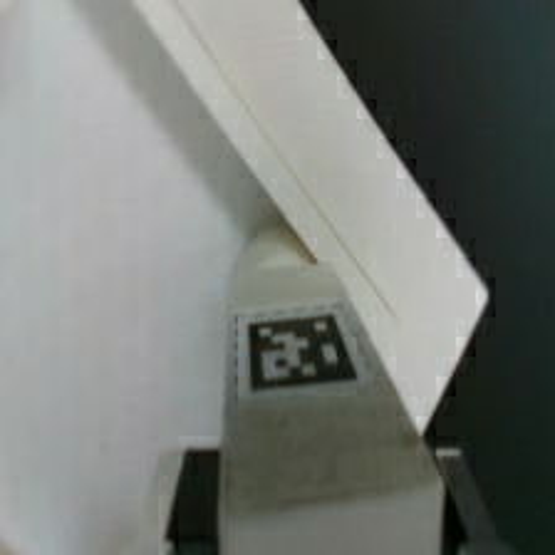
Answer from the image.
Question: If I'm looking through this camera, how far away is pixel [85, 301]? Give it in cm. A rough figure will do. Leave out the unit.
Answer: 14

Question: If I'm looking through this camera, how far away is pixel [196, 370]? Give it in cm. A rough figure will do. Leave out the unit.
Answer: 15

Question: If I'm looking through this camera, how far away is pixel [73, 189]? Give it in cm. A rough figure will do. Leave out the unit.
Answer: 13

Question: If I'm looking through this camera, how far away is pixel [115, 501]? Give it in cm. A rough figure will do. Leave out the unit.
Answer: 15

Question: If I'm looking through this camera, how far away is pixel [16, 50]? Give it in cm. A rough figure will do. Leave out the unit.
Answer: 13

